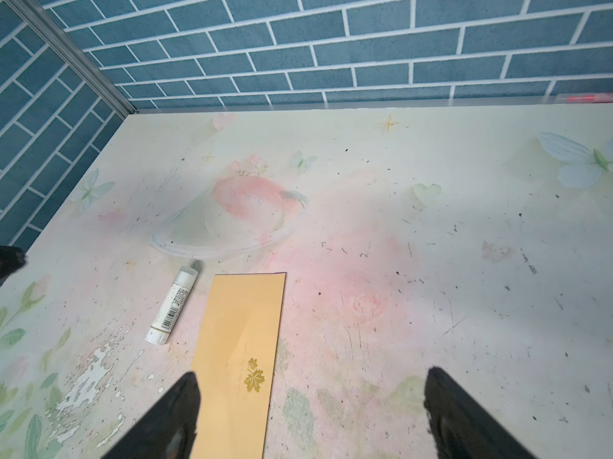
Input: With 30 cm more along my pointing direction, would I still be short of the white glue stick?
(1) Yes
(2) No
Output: (2)
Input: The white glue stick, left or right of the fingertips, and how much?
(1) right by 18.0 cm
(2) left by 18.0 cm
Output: (2)
